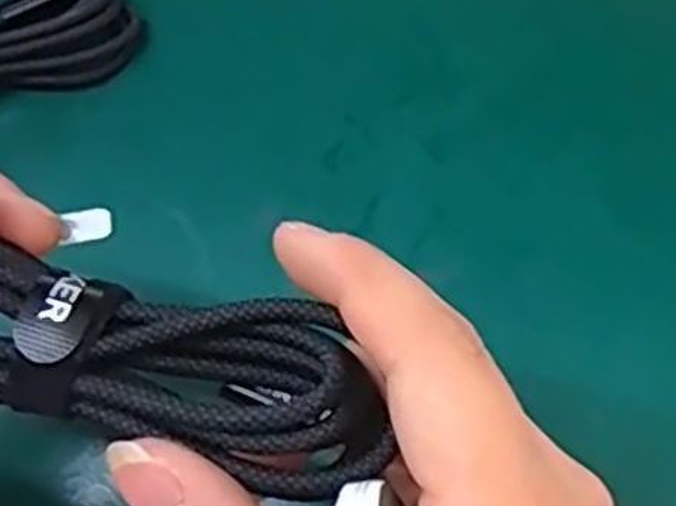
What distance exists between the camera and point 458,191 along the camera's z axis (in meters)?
0.300

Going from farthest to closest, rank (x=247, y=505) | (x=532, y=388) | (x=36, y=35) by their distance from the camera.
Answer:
(x=36, y=35) → (x=532, y=388) → (x=247, y=505)

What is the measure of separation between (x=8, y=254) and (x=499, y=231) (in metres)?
0.152

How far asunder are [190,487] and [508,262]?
15.4cm

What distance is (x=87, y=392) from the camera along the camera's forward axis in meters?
0.172

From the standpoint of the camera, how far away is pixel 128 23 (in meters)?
0.321

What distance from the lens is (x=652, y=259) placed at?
11.51 inches

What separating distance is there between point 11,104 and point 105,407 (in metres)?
0.186

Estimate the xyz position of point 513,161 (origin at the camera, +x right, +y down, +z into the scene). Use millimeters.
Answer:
(55, -29, 303)

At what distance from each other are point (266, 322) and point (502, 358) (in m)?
0.123

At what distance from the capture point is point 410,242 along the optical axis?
0.965 ft

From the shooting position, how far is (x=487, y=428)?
15.2 cm

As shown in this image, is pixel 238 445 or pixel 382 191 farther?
pixel 382 191

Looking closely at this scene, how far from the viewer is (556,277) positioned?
0.951 feet

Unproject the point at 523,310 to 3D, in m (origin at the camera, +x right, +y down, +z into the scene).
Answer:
(0.055, 0.017, 0.287)

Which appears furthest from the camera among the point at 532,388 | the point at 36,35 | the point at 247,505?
the point at 36,35

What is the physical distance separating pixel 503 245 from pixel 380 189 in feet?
0.137

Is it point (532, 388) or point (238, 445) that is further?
point (532, 388)

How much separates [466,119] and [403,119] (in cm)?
2.0

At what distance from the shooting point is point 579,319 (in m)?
0.287

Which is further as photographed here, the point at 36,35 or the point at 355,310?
the point at 36,35

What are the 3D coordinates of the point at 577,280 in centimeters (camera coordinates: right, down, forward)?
(7.2, 0.8, 29.0)

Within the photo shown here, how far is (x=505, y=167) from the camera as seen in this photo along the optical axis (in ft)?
0.990
